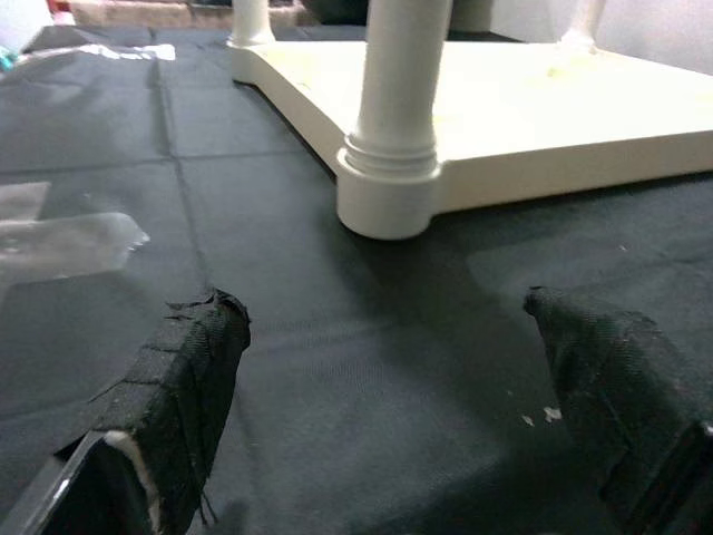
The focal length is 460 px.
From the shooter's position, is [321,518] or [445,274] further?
[445,274]

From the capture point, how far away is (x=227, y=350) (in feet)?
0.286

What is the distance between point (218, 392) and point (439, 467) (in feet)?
0.274

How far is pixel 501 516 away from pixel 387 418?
4.4 cm

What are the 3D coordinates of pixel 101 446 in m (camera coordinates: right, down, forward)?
(-0.032, 0.022, 0.057)

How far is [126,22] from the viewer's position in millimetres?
970

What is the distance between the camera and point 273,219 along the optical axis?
25.3 cm

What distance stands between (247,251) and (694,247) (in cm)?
24.5

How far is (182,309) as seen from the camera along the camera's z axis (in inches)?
3.62

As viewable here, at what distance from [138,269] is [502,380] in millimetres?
166

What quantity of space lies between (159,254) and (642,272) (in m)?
0.241

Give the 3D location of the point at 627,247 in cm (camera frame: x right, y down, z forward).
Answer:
(14.9, -1.2, 24.9)

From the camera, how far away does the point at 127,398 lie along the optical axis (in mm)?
63

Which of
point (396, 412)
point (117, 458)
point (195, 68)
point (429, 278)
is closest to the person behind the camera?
point (117, 458)

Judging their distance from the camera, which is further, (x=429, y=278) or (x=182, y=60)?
(x=182, y=60)

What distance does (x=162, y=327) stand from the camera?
7.8cm

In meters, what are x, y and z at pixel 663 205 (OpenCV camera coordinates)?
(0.200, -0.042, 0.295)

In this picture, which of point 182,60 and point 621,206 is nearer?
point 621,206

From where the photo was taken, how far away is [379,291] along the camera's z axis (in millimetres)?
206

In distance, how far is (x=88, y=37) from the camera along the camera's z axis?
0.610 m

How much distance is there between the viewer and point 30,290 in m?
0.193

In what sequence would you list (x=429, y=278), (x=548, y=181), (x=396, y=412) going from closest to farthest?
(x=396, y=412) < (x=429, y=278) < (x=548, y=181)

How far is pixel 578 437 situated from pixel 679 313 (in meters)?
0.160
